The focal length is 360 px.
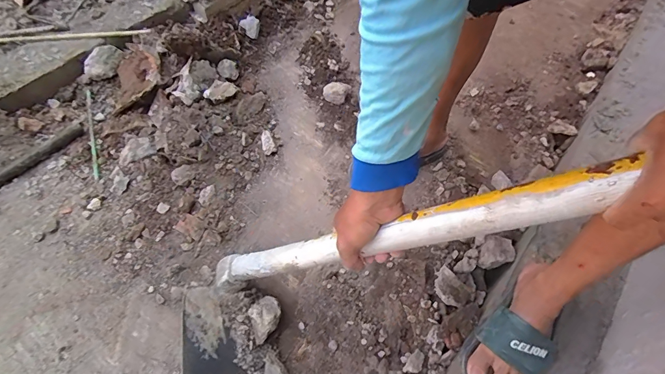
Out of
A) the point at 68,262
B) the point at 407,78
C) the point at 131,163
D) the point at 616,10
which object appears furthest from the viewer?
the point at 616,10

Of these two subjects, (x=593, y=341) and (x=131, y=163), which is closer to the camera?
(x=593, y=341)

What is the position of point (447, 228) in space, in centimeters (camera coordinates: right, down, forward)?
(12.2, 4.4, 38.4)

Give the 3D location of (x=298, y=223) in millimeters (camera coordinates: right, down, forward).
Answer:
(-76, 82, 819)

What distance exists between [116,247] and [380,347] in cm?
56.9

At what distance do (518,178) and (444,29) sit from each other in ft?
2.345

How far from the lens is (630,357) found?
54.3cm

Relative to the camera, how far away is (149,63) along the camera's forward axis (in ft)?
3.116

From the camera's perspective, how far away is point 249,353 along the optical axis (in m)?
0.624

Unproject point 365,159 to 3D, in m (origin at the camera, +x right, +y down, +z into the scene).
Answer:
(0.036, -0.030, 0.392)

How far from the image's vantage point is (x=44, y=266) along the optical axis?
73.5cm

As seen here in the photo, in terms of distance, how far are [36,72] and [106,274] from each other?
58.9 centimetres

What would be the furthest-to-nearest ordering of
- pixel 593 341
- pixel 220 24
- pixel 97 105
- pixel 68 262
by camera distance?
pixel 220 24, pixel 97 105, pixel 68 262, pixel 593 341

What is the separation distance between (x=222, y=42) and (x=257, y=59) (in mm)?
107

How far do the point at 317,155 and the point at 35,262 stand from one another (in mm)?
638

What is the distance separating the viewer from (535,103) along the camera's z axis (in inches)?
40.16

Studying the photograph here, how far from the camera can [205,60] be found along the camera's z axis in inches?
38.09

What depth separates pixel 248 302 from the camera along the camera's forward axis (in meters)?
0.674

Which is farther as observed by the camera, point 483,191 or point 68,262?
point 483,191

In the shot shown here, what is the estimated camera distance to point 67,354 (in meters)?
0.654

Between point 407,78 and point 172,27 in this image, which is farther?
point 172,27

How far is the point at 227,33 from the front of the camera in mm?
1069

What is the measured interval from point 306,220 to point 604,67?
1.074 metres
